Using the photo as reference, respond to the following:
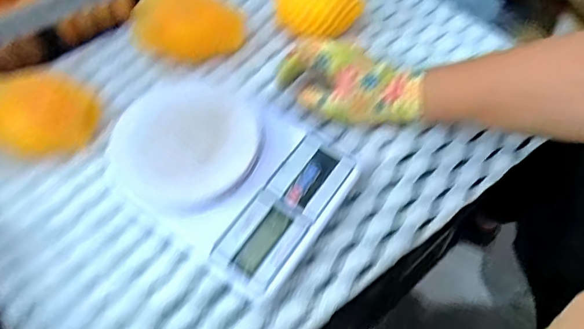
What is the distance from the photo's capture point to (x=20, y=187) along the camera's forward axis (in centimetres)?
43.6

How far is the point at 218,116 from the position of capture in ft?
1.449

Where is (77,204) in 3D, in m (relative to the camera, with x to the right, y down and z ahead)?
(-0.200, 0.037, 0.422)

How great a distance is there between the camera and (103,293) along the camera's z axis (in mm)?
376

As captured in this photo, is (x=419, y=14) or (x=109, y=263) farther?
(x=419, y=14)

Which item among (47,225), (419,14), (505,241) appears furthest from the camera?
(505,241)

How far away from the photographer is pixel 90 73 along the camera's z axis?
565 mm

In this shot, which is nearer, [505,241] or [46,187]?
[46,187]

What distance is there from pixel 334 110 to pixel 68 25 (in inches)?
15.33

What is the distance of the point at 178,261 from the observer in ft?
1.262

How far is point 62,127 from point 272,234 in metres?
0.237

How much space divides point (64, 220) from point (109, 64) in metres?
0.240

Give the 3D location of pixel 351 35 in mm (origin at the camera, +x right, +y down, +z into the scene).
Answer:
(72, -157, 550)

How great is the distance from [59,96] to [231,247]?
237 millimetres

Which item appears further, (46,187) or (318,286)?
(46,187)

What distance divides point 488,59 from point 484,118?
51 mm

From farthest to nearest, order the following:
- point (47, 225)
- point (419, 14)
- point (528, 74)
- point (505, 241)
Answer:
point (505, 241)
point (419, 14)
point (47, 225)
point (528, 74)

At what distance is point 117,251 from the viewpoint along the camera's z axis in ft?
1.293

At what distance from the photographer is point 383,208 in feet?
1.361

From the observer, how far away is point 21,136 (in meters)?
0.452

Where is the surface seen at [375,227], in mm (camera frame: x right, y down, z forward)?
(75, 57, 406)

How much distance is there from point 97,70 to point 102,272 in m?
0.289

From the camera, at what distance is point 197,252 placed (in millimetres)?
386
